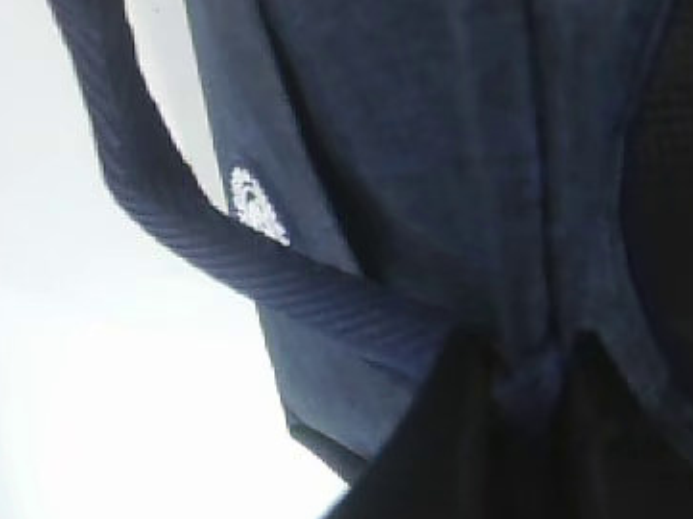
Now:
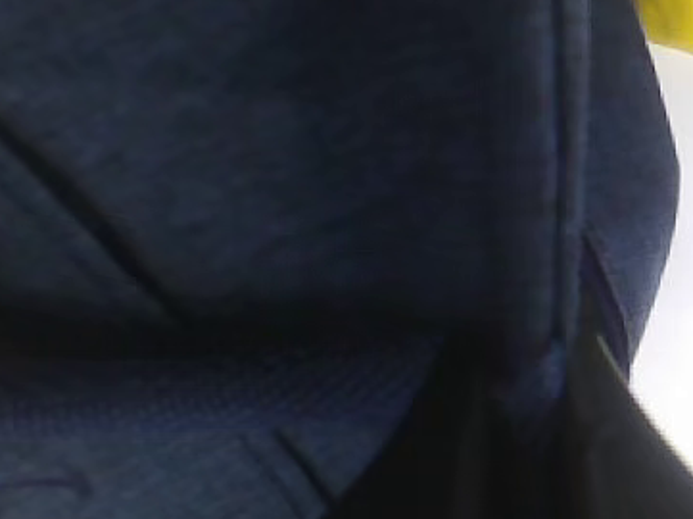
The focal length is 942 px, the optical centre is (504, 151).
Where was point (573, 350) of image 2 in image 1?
on the gripper
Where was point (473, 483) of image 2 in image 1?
on the gripper
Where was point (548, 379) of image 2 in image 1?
on the gripper
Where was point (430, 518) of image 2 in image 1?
on the gripper
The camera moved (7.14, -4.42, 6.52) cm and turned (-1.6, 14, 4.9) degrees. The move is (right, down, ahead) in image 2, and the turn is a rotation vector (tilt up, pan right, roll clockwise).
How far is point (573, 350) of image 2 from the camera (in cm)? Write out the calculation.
Match in image 1: it moves with the camera, so can't triangulate
Depth ≈ 11.0 cm
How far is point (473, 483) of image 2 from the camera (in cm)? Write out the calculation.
Match in image 1: it moves with the camera, so can't triangulate
Depth ≈ 8.4 cm
